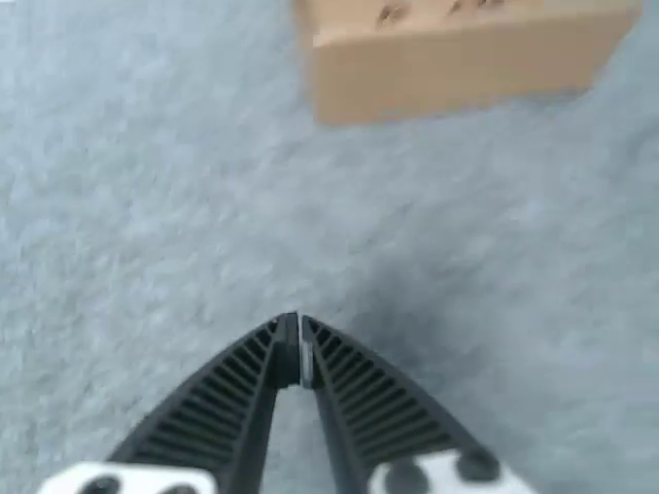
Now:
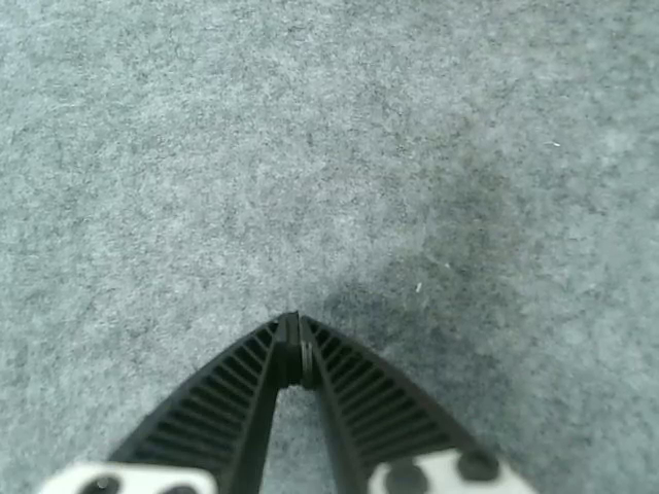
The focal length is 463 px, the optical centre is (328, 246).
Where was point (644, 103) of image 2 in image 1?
[496, 218]
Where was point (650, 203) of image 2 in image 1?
[501, 290]
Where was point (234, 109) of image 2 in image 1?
[201, 228]
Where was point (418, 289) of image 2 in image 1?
hidden
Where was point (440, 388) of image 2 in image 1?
hidden
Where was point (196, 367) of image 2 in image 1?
hidden
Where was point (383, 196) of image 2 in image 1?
[314, 291]
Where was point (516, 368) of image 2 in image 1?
hidden
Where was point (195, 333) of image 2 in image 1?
hidden
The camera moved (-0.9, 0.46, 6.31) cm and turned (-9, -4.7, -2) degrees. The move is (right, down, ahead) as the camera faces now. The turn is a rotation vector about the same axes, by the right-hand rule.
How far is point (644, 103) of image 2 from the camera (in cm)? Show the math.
In image 1: (496, 218)
Lens distortion: small
Without the rotation = (496, 218) rotated by (9, 4.7, 2) degrees = (547, 148)
Parallax in x = 547 - 644 = -97 px
Pixels from centre = 547 - 328 = 219 px
Depth = (focal length * move right - pixels from centre * move ahead) / parallax = (463 * (-0.9) - 219 * 6.31) / (-97) = (-416.7 - 1381.89) / (-97) = -1798.59 / (-97) = 18.5 cm
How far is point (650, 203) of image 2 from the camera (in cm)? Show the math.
In image 1: (501, 290)
Lens distortion: small
Without the rotation = (501, 290) rotated by (9, 4.7, 2) degrees = (545, 224)
Parallax in x = 545 - 650 = -105 px
Pixels from centre = 545 - 328 = 217 px
Depth = (focal length * move right - pixels from centre * move ahead) / parallax = (463 * (-0.9) - 217 * 6.31) / (-105) = (-416.7 - 1369.27) / (-105) = -1785.97 / (-105) = 17.0 cm
